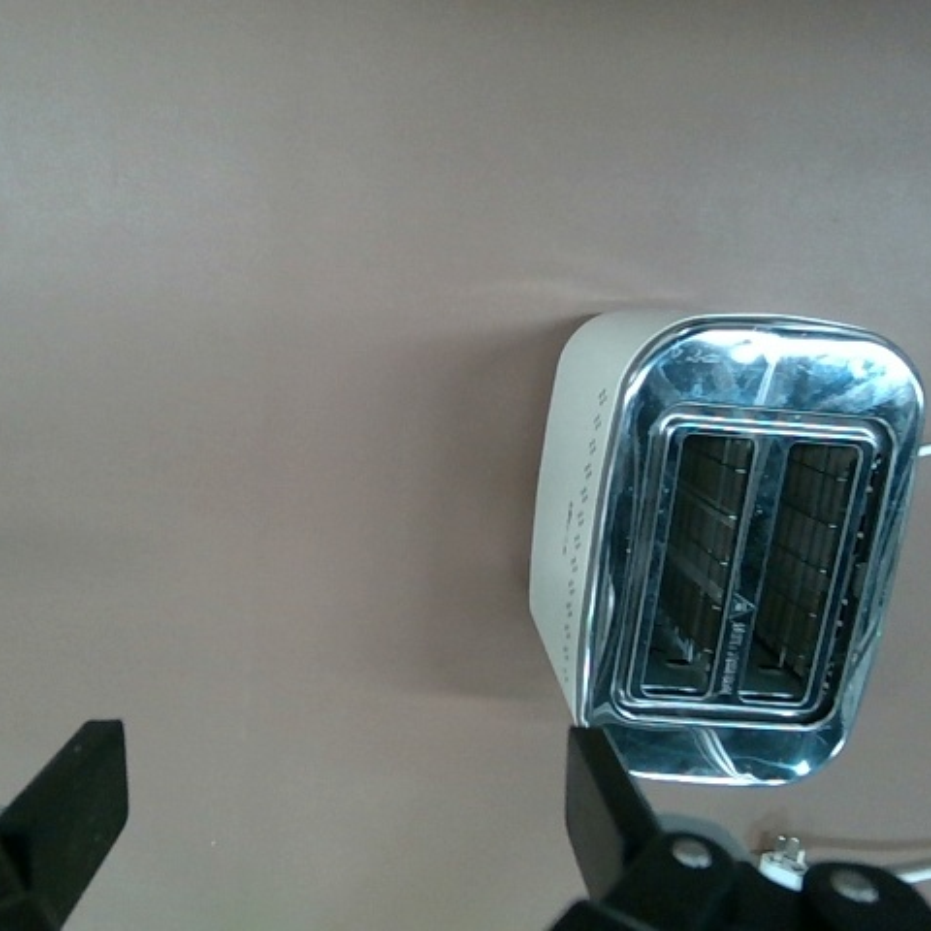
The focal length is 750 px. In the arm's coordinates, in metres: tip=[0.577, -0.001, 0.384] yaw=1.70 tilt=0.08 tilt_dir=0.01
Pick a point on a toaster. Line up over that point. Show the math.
Toaster: at (736, 524)
Spot straight below the gripper: (387, 446)
Offset right in the image ≈ 0.178 m
Offset up in the image ≈ -0.014 m
Image right, in the arm's axes = (cos(yaw), sin(yaw)) = (cos(1.70), sin(1.70)) = (-0.129, 0.992)
Image up, in the arm's axes = (-sin(yaw), cos(yaw)) = (-0.992, -0.129)
Move = offset right × image right + offset up × image up = 0.178 × (-0.129, 0.992) + (-0.014) × (-0.992, -0.129) = (-0.009, 0.178) m
Target = tip + move = (0.577, -0.001) + (-0.009, 0.178) = (0.568, 0.177) m
Length of the move = √((-0.009)² + 0.178²) = 0.178 m
Lined up to begin with (within 0.02 m)? 0.178 ≥ 0.02, so no
